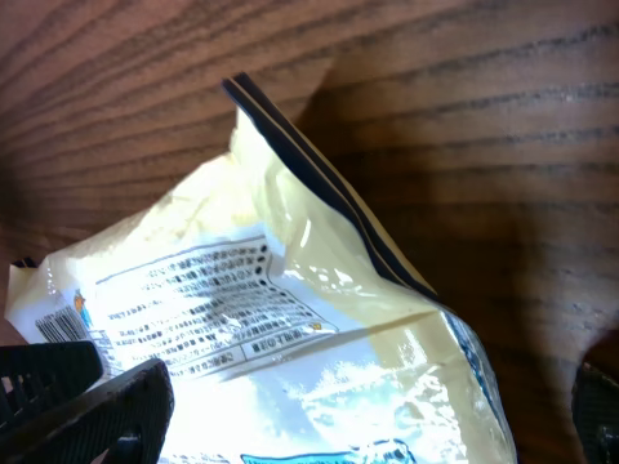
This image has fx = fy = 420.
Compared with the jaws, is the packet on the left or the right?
left

